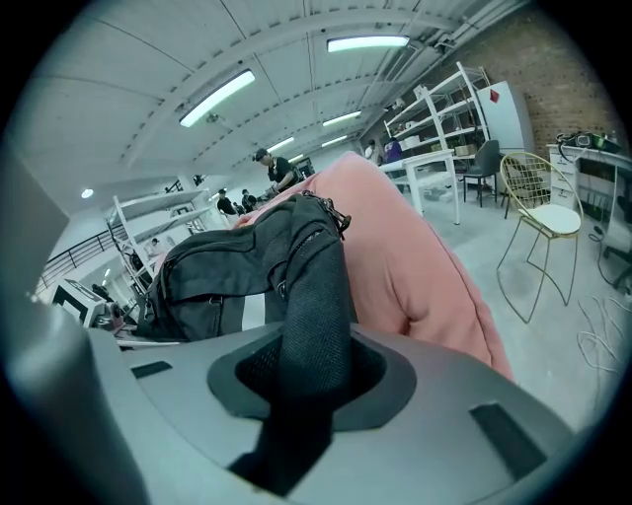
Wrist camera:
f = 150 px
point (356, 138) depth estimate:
513.2 cm
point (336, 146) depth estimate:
519.2 cm
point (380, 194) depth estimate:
21.3 cm
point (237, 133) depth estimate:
293.7 cm
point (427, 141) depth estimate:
240.0 cm
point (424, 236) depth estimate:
16.8 cm
